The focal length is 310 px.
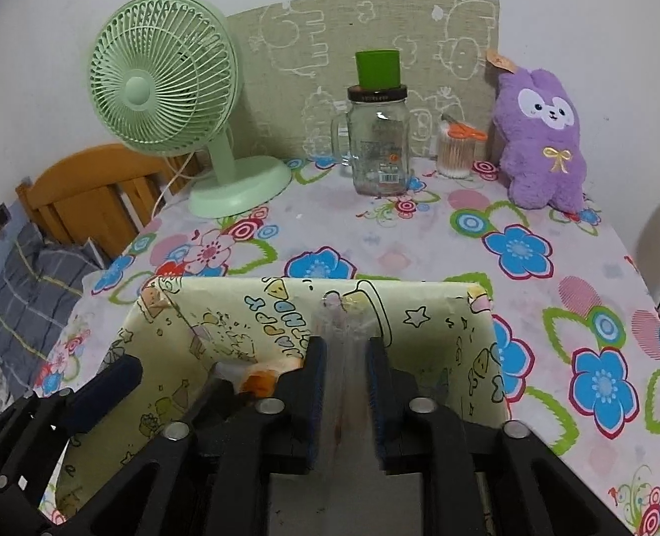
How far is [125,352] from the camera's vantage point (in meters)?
0.14

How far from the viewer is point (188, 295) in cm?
17.0

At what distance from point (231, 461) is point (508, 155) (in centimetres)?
43.3

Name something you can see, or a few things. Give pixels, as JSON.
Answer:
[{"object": "clear plastic bag", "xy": [346, 377]}]

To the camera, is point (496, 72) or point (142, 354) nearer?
point (142, 354)

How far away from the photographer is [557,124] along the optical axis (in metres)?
0.29

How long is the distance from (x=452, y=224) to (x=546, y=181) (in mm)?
146

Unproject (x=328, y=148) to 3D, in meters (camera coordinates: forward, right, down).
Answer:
(0.509, -0.004, -0.209)

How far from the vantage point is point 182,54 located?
22.9 centimetres

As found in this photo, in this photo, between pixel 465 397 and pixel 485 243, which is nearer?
pixel 465 397

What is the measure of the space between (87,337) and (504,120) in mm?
600

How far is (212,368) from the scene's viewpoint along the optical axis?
0.22m

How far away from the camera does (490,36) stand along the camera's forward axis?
1.020ft

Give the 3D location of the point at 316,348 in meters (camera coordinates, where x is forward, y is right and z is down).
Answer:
(0.111, -0.005, 0.030)

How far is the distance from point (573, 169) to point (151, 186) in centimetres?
79.9

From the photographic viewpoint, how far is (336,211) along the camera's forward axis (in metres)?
0.38

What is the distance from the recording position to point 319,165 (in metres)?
0.49
